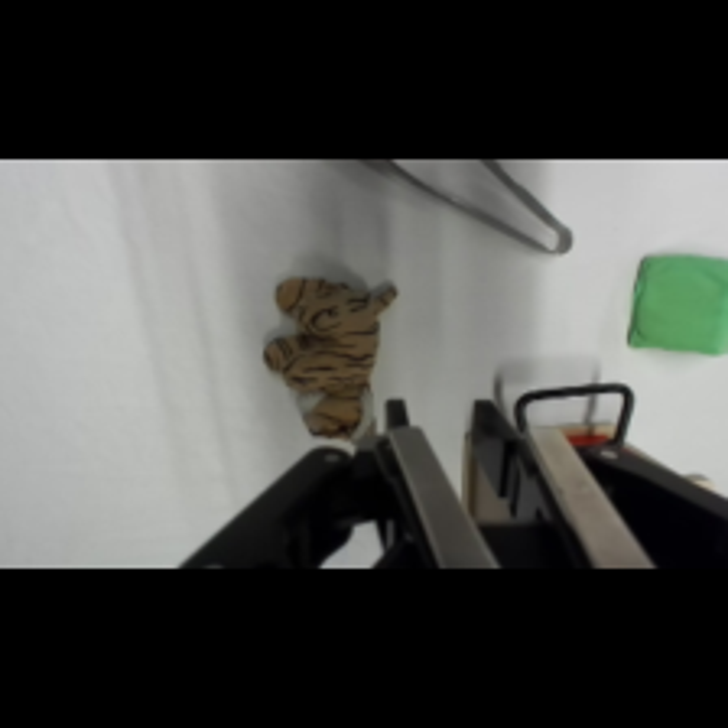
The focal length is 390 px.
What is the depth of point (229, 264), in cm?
32.0
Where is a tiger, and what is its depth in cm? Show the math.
Position in the image: (336, 349)
Edge pixels: (309, 423), (338, 283)
Size in pixels = √((338 - 309)² + (423 - 283)²) = 143 px
Physical size ≈ 11.3 cm
Distance = focal length × physical size / size in pixels = 390 × 11.3 / 143 = 30.8 cm
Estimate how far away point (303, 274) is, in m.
0.33
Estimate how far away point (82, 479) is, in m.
0.36
